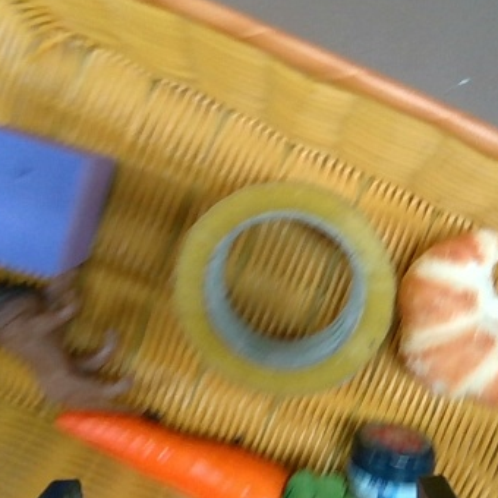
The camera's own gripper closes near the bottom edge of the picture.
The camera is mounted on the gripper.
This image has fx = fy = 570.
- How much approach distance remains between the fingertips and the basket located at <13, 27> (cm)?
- approx. 15.2cm
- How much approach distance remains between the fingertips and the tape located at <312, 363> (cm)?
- approx. 13.0cm
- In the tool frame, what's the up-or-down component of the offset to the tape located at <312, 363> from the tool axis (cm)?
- up: 0.1cm
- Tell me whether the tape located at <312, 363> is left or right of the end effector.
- right
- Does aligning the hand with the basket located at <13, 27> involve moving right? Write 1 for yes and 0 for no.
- 0
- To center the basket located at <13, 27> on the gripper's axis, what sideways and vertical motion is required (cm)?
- left: 13.1cm, up: 17.5cm
